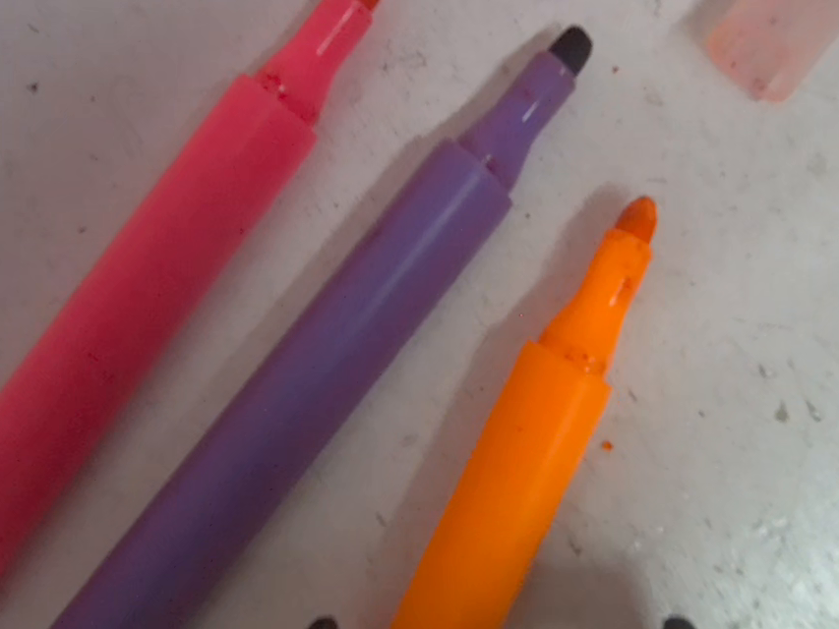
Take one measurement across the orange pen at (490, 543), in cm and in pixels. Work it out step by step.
True size ≈ 1.4 cm
Edge pixels: (440, 520), (532, 563)
Size in pixels = sqrt((532 - 440)^2 + (563 - 520)^2) = 102 px
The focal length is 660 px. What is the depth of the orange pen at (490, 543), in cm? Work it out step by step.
Depth = focal length * true size / size in pixels = 660 * 1.4 / 102 = 9.1 cm
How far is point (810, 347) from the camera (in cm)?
10.3
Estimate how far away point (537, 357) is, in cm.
9.4
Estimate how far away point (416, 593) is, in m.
0.094
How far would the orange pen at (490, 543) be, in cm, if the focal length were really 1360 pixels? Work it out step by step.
Depth = focal length * true size / size in pixels = 1360 * 1.4 / 102 = 18.7 cm
